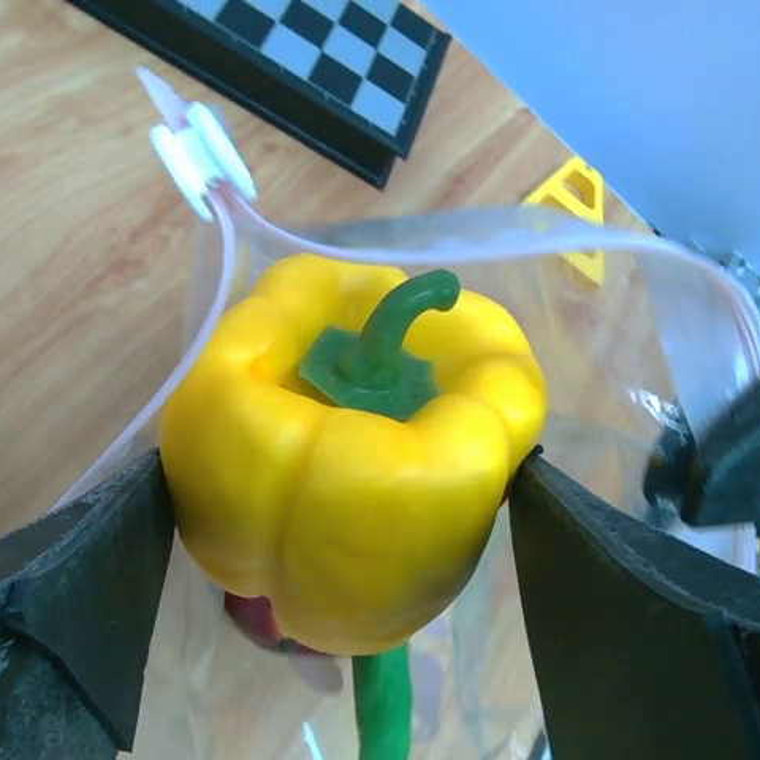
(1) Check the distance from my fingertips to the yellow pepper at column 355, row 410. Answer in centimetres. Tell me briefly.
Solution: Looks like 3.0 cm.
